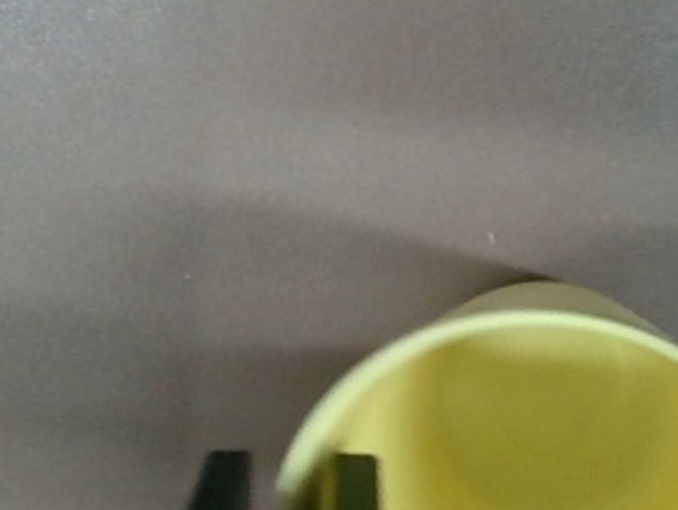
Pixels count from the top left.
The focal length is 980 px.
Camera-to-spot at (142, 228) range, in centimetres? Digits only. 21.0
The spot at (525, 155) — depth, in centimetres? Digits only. 20.7
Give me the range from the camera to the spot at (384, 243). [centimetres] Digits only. 21.1
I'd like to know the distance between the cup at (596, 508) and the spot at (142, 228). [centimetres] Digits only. 11.4
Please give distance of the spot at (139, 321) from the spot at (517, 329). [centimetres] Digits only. 8.1
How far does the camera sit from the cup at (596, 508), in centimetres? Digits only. 21.1
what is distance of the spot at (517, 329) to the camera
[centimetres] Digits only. 20.7
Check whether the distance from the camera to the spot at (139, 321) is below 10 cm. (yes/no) no
